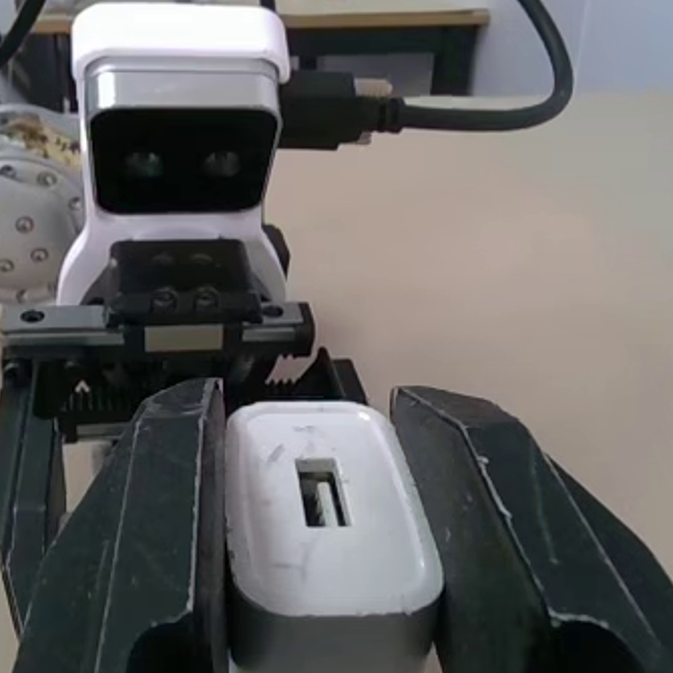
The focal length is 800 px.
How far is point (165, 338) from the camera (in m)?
0.183
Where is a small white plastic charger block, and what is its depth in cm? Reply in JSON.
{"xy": [113, 31], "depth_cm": 16.4}
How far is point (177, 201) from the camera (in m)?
0.191
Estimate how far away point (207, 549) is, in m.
0.065
